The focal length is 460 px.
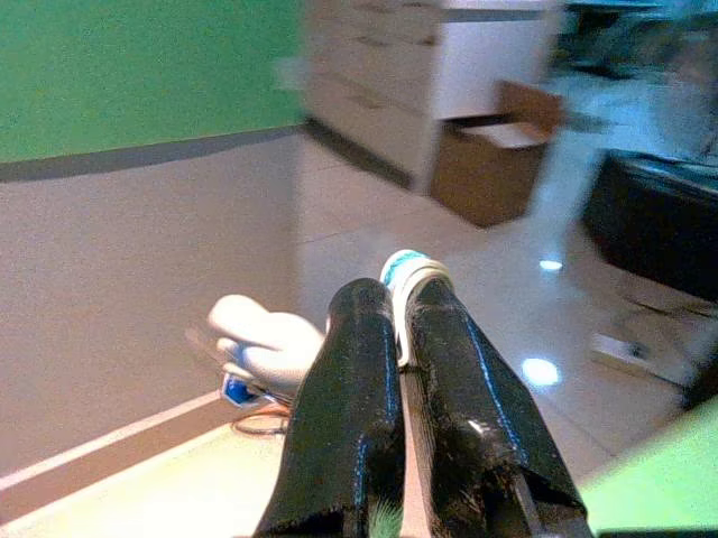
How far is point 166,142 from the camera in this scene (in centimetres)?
61.0

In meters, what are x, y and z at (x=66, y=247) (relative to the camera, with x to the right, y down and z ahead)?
(-0.394, -0.023, 0.617)

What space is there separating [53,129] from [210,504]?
0.667 m

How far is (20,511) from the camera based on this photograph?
807 millimetres

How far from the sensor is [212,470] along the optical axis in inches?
34.23

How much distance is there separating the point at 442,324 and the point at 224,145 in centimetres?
64.3

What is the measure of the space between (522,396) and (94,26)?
60.4cm

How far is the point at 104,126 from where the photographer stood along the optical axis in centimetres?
55.7

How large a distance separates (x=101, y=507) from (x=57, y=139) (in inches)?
25.65

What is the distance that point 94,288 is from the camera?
2.202 feet

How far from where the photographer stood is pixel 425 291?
87mm

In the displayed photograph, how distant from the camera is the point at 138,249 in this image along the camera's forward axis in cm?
67.4

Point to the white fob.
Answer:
(264, 336)

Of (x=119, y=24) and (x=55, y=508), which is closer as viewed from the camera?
(x=119, y=24)

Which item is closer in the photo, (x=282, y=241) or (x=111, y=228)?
(x=111, y=228)

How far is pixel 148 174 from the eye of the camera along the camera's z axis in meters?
0.621

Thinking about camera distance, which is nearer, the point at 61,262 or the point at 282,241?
the point at 61,262

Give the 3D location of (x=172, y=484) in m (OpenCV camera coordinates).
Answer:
(-0.343, 0.412, 0.845)
